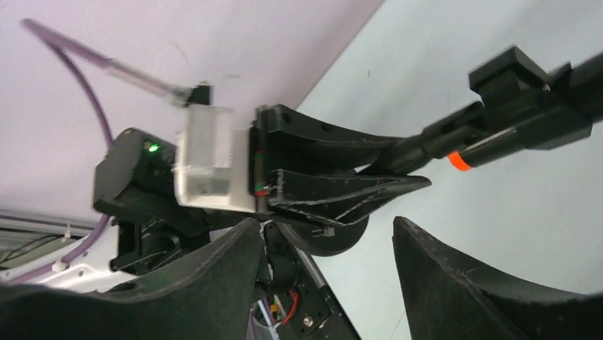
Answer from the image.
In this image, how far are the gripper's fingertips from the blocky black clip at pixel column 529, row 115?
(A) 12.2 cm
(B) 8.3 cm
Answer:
A
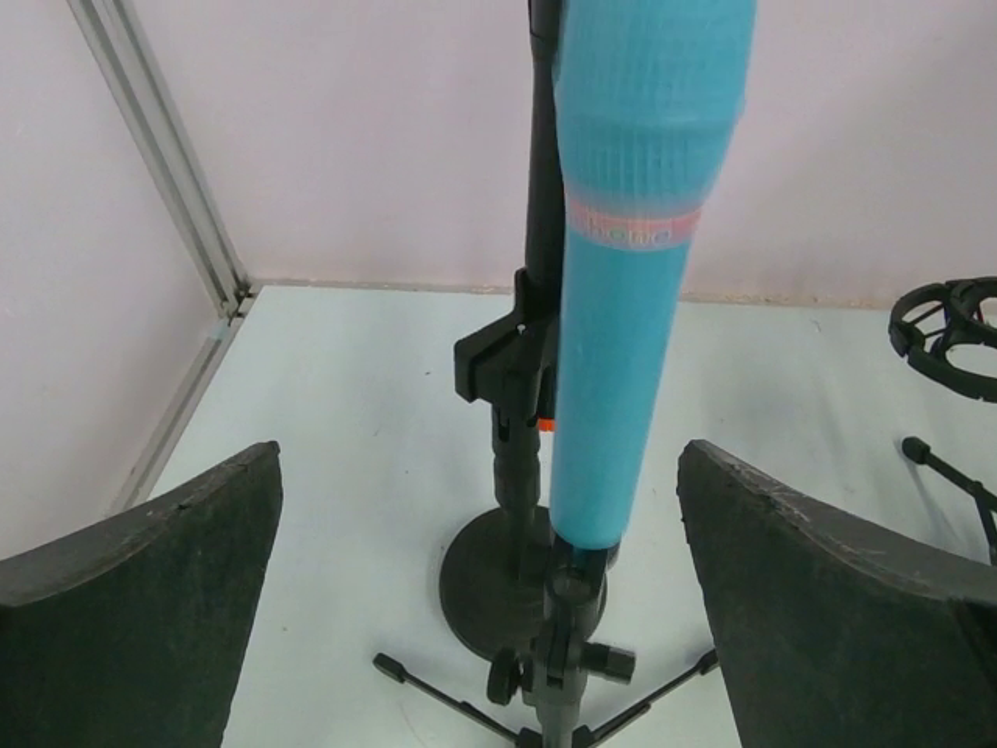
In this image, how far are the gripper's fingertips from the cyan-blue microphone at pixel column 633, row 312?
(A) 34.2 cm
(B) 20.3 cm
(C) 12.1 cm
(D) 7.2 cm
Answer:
D
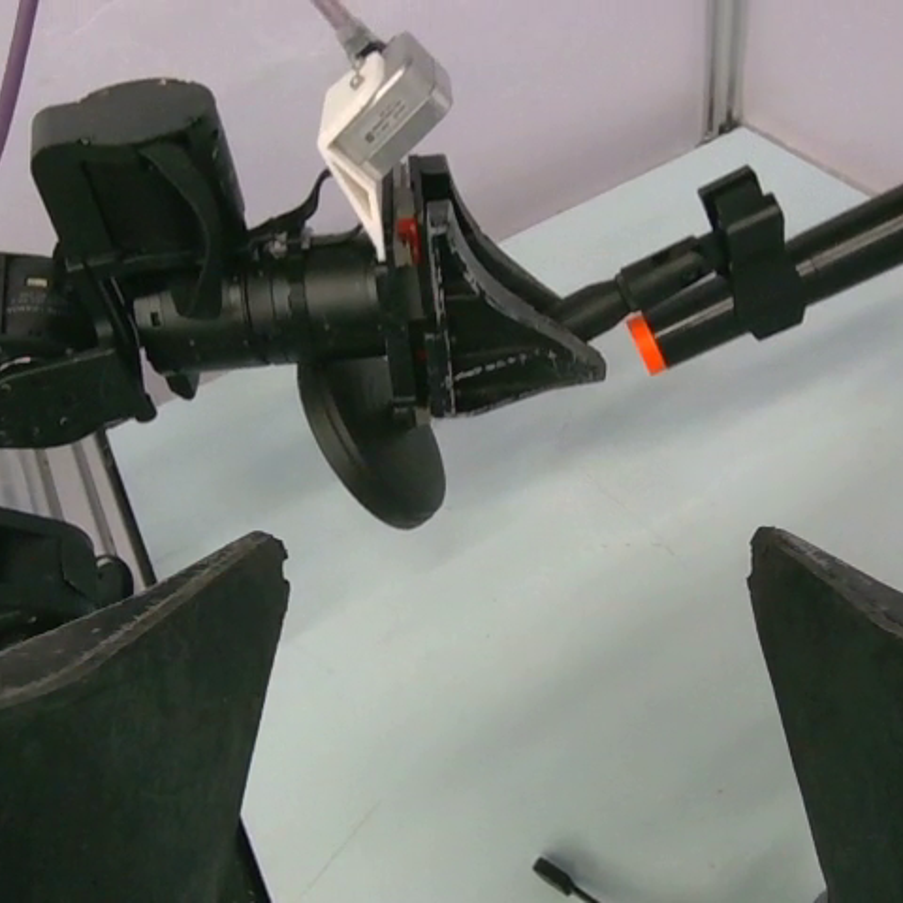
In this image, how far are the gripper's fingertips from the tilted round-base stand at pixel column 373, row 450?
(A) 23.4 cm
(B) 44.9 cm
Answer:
A
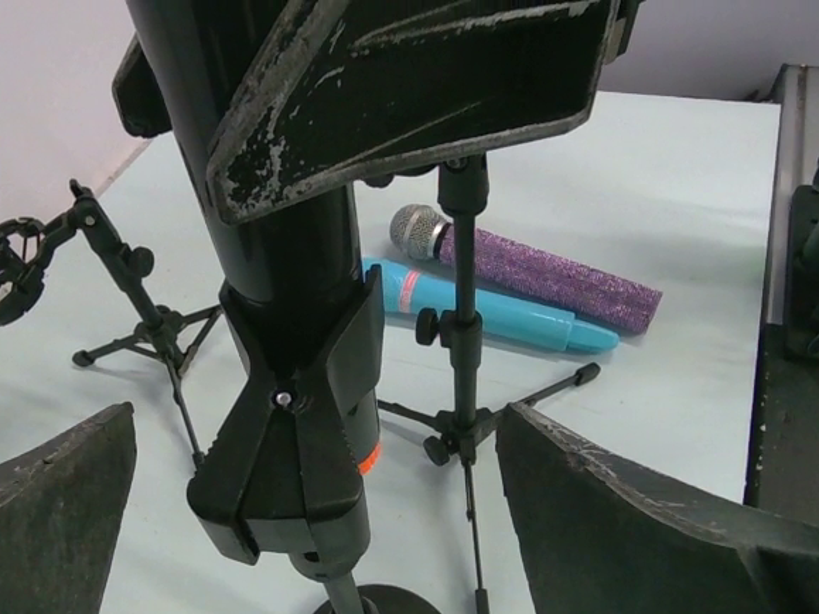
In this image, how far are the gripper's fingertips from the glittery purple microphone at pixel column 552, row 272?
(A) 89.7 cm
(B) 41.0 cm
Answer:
B
